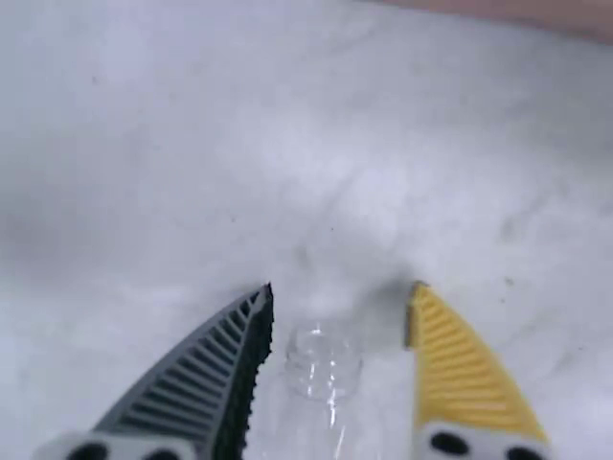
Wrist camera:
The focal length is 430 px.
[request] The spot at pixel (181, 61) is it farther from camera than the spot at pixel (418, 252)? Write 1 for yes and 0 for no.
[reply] 0
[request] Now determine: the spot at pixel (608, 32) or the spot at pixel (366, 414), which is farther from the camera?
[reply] the spot at pixel (366, 414)
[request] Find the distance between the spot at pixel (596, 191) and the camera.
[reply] 119 mm
